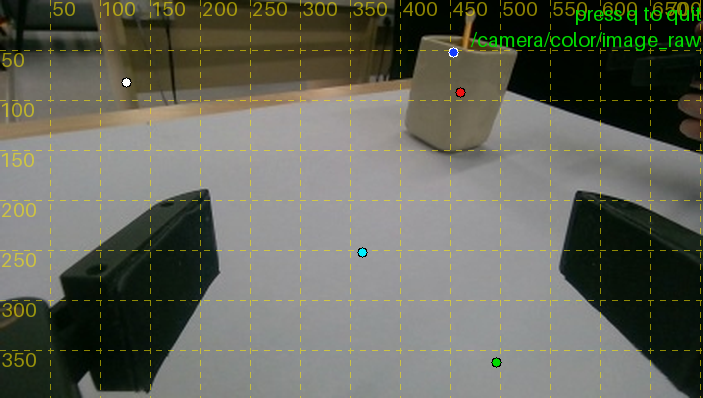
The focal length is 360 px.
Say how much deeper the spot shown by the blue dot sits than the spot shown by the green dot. 161 mm
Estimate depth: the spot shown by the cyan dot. 247 mm
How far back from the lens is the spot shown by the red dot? 359 mm
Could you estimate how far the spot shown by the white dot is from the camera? 1452 mm
